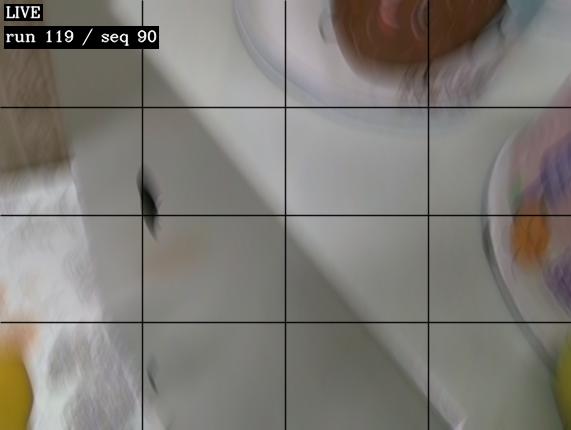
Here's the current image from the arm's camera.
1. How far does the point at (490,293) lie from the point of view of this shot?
Around 10.5 cm.
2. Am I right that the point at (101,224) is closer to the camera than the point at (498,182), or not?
Nope.
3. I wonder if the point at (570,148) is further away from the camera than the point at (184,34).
Nope.
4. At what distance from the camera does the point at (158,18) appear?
Around 12.4 cm.
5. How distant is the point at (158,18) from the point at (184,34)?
Around 0.8 cm.
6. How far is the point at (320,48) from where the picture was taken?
Around 11.2 cm.
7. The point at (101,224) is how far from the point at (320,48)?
Around 18.1 cm.
